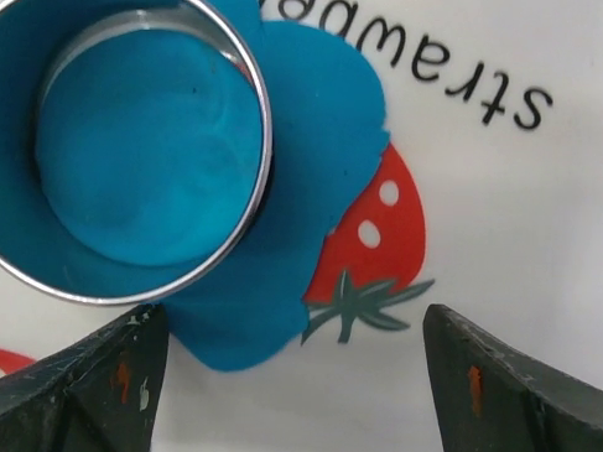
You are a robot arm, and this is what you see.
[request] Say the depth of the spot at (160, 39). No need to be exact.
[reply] 14cm.
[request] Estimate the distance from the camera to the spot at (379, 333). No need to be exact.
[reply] 15cm.
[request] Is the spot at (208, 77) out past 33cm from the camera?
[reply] No.
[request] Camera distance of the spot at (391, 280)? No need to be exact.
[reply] 15cm.
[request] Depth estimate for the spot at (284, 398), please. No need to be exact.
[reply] 15cm.
